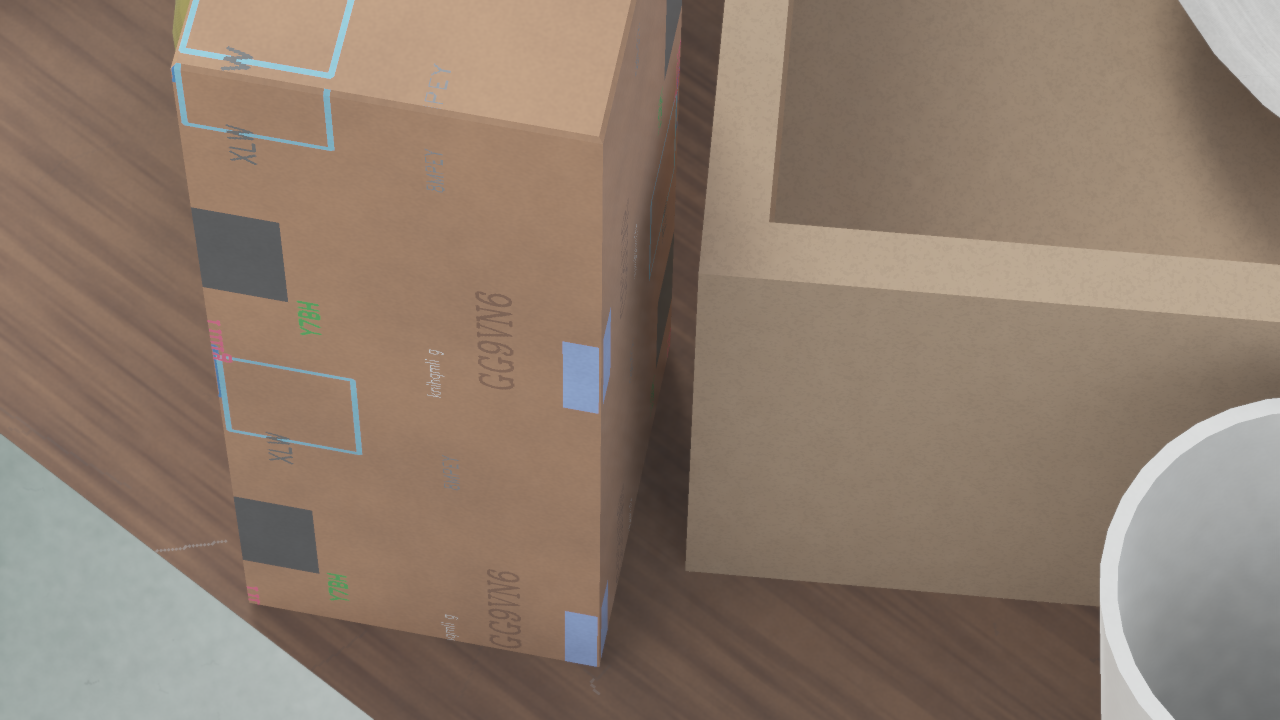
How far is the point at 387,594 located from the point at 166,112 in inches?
5.07

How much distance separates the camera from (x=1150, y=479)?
0.808 meters

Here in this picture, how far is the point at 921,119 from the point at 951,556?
0.108m

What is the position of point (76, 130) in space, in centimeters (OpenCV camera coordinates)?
(-11.7, -4.7, 97.0)

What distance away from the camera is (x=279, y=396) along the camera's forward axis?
0.837 meters

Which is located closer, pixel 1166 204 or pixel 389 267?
pixel 389 267

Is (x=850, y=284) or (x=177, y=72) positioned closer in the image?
(x=177, y=72)

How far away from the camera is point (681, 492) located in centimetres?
93.2

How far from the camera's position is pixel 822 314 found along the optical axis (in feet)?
2.712

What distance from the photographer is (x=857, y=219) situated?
37.72 inches

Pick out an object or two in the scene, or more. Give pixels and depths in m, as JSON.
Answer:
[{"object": "box", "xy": [436, 299], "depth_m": 0.793}]

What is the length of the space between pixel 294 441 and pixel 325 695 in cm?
106.2

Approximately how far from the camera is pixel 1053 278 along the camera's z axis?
2.684 ft

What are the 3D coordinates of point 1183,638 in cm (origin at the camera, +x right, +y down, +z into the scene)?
(10.1, 5.2, 87.0)

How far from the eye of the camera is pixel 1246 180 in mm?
963

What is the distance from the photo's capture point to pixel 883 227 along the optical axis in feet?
3.141

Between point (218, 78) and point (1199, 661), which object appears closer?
point (218, 78)

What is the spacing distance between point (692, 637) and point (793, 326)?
10.6 cm
